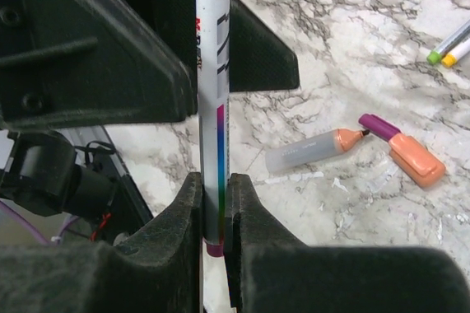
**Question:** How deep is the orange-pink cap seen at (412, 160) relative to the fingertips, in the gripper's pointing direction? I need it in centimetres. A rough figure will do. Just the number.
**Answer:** 8

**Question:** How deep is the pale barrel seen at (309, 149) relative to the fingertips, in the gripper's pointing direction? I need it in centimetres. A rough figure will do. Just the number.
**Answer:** 12

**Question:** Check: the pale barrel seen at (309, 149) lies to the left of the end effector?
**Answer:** no

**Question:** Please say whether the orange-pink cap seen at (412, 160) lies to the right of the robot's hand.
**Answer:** yes

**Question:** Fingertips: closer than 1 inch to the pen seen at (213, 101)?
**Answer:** no

